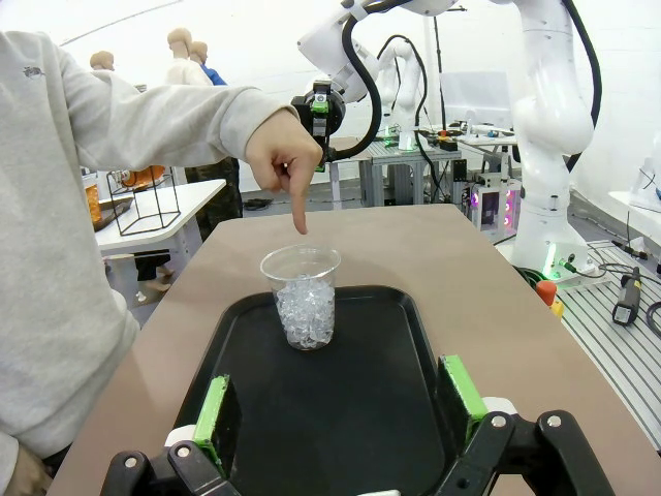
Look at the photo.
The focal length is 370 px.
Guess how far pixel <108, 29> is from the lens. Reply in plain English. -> That's 337.2 cm.
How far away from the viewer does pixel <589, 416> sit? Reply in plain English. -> It's 28.5 cm away.
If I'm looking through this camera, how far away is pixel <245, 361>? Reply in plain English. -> About 43.2 cm.
